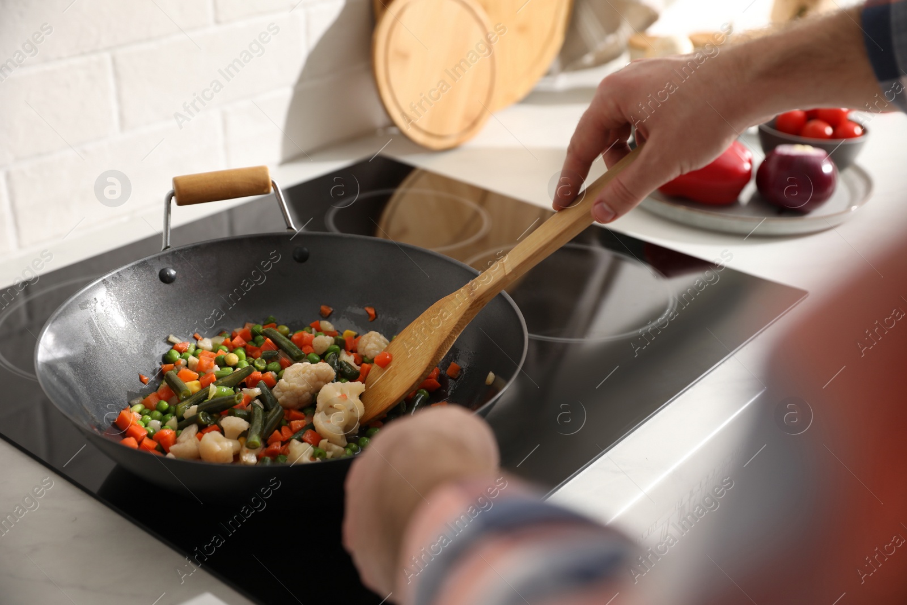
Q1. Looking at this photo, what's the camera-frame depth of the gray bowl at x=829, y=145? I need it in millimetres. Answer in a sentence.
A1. The range from the camera to the gray bowl at x=829, y=145 is 1163 millimetres.

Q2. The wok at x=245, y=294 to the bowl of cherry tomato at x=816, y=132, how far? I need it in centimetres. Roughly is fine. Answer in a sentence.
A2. The distance from the wok at x=245, y=294 to the bowl of cherry tomato at x=816, y=132 is 64 centimetres.

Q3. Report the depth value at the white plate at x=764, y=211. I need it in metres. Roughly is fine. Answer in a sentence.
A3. In this image, the depth of the white plate at x=764, y=211 is roughly 1.11 metres.

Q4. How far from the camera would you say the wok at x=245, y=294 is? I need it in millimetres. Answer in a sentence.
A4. In camera coordinates, the wok at x=245, y=294 has a depth of 924 millimetres.

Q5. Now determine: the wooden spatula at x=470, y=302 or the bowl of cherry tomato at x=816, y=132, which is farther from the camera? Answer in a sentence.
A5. Of the pair the wooden spatula at x=470, y=302 and the bowl of cherry tomato at x=816, y=132, the one farther out is the bowl of cherry tomato.

